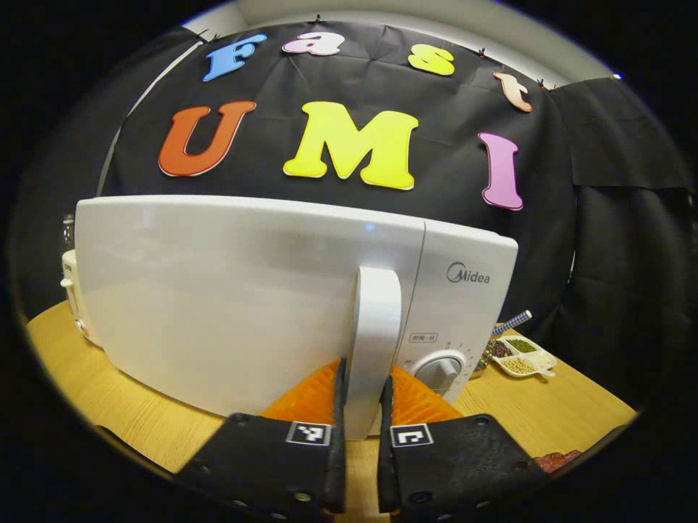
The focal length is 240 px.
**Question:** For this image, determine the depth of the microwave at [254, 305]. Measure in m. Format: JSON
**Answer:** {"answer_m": 0.126}

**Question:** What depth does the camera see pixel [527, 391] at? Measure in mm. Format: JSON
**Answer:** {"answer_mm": 224}

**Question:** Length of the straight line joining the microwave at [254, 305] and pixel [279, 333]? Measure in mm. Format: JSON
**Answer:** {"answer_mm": 24}

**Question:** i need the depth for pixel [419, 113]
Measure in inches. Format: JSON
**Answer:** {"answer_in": 20.8}

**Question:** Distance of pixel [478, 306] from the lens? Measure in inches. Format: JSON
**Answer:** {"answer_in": 5.1}

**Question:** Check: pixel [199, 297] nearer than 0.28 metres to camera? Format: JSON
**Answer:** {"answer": true}

